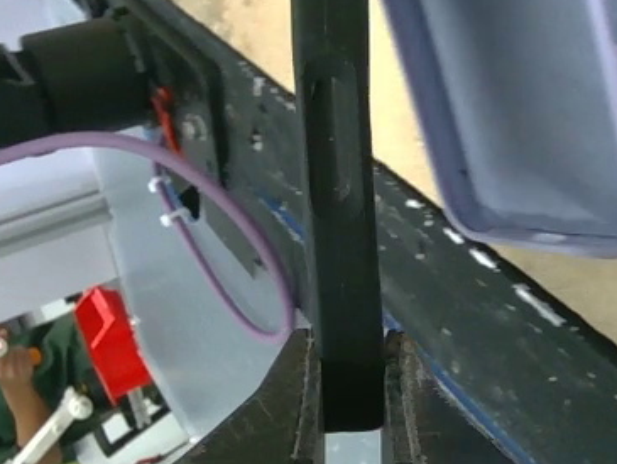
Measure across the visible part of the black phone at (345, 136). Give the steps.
Real span ≈ 1.1 cm
Endpoints: (302, 138), (370, 135)
Span in the image = √((370 - 302)² + (138 - 135)²) = 68 px
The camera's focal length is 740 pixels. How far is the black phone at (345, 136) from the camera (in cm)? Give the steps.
Distance = focal length · real span / span in the image = 740 · 1.1 / 68 = 12.0 cm
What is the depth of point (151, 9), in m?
0.398
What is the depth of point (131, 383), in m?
1.300
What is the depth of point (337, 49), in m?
0.121
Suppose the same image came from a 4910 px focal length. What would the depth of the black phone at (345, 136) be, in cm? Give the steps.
Distance = focal length · real span / span in the image = 4910 · 1.1 / 68 = 79.4 cm
